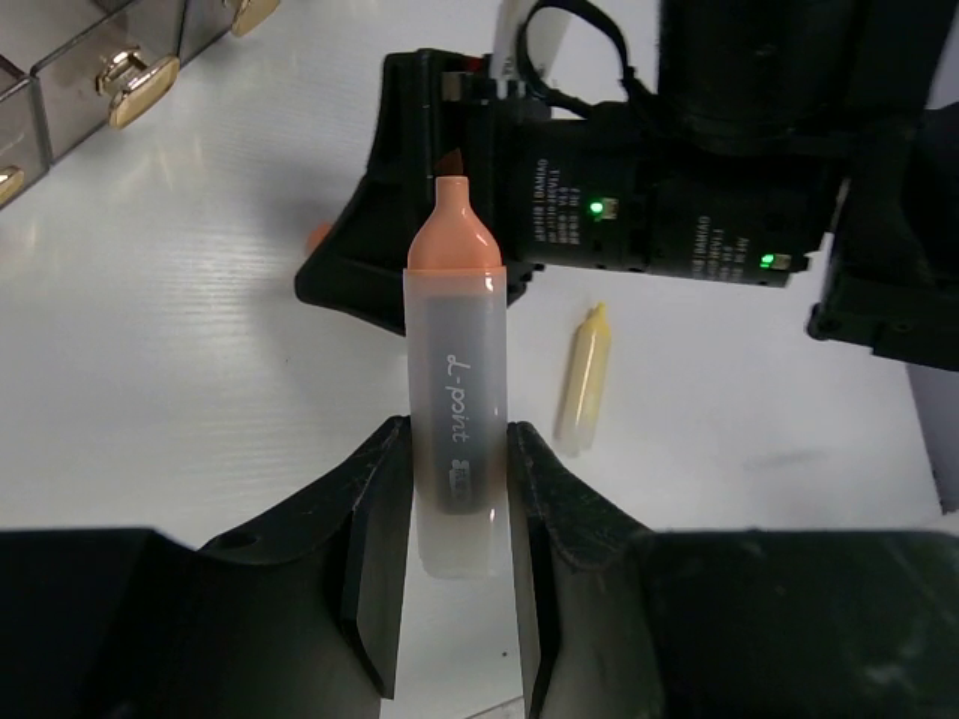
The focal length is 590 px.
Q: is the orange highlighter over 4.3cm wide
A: No
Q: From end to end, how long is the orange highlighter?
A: 9.7cm
